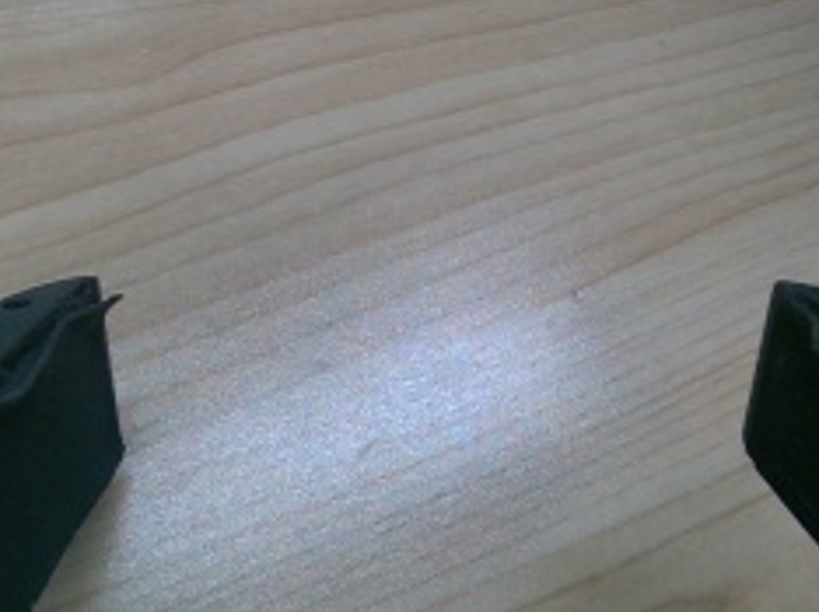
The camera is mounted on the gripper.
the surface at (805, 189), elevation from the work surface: 0.0 centimetres
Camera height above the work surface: 10.5 centimetres
